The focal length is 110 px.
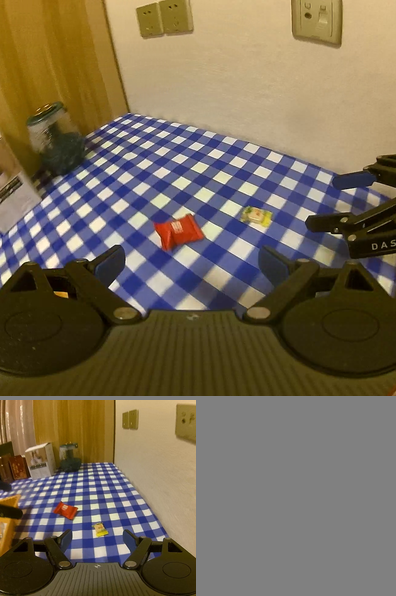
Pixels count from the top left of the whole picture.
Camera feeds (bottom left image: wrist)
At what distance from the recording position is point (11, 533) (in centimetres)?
24.8

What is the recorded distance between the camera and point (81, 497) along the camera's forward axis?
42.0cm

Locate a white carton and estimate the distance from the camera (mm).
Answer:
[40,461], 539 mm

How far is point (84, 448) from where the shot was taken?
67.7 centimetres

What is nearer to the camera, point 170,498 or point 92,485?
point 170,498

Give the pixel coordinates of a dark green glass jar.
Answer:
(69,460)

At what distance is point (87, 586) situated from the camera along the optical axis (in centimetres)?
3.9

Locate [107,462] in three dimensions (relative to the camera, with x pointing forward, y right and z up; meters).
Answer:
(0.755, 0.064, 0.246)

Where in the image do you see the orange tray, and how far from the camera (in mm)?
(9, 500), 327 mm

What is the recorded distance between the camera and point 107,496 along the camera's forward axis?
0.42 metres

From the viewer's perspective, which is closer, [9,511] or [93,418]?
[9,511]

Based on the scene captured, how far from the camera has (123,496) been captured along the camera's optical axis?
16.42 inches

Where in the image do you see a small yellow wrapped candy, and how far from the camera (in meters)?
(100, 529), 0.282 meters

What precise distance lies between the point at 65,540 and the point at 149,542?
0.08 metres

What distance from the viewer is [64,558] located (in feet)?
0.20

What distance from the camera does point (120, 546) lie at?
248 millimetres

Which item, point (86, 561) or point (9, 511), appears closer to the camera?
point (9, 511)

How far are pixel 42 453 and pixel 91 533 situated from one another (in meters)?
0.49

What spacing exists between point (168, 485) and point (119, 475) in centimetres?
33.0

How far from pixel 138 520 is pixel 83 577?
0.30m

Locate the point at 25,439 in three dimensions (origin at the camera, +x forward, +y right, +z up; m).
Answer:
(1.196, -1.027, 0.852)
